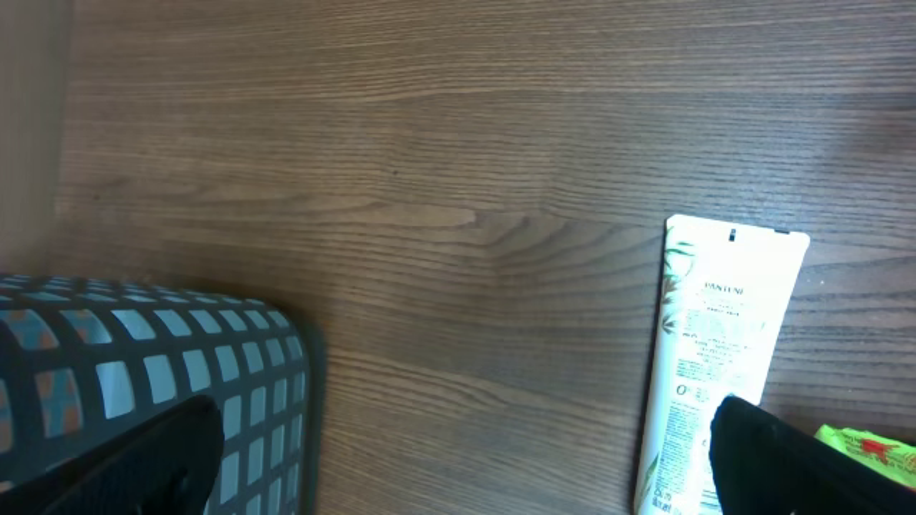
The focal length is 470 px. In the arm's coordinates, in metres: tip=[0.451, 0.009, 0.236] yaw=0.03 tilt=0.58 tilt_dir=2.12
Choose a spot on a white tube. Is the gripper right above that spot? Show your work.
White tube: pixel (733, 263)
Spot straight below the gripper: (563, 322)
Error right in the picture ≈ 0.102 m
Error up in the picture ≈ 0.040 m
Picture right, in the arm's axes = (cos(yaw), sin(yaw)) = (cos(0.03), sin(0.03)) = (1.000, 0.030)
Picture up, in the arm's axes = (-sin(yaw), cos(yaw)) = (-0.030, 1.000)
Move = error right * picture right + error up * picture up = 0.102 * (1.000, 0.030) + 0.040 * (-0.030, 1.000) = (0.101, 0.043) m
New position = tip + move = (0.451, 0.009) + (0.101, 0.043) = (0.552, 0.052) m
Distance to move = sqrt(0.101^2 + 0.043^2) = 0.110 m
Lined up (within 0.02 m)? 0.110 >= 0.02, so no
